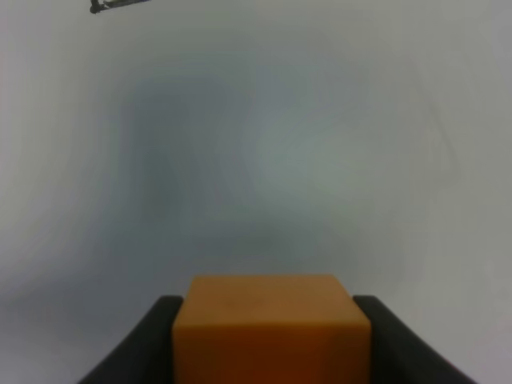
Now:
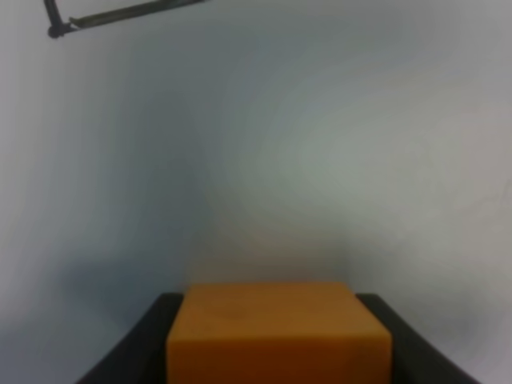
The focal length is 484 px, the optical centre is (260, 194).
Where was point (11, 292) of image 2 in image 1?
[54, 187]
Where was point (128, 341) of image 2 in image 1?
on the gripper
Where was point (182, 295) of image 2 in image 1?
on the gripper
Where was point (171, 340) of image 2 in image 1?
on the gripper
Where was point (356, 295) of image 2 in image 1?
on the gripper
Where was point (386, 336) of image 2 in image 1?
on the gripper
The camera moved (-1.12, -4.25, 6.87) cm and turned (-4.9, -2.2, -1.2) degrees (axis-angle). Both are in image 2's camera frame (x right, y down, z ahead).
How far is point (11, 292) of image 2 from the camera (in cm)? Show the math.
Same point in image 1: (54, 187)
Lens distortion: small
Corrected for the turn = (54, 187) rotated by (4.9, 2.2, 1.2) degrees = (75, 142)
Disparity in y = 142 - 292 = -150 px
Pixels from centre = 142 - 194 = -52 px
Depth = (focal length * move down - pixels from centre * move ahead) / disparity = (484 * (-4.25) - (-52) * 6.87) / (-150) = (-2057 - (-357.24)) / (-150) = -1699.76 / (-150) = 11.3 cm
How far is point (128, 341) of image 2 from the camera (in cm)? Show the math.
Same point in image 1: it moves with the camera, so can't triangulate
Estimated depth ~ 9.3 cm
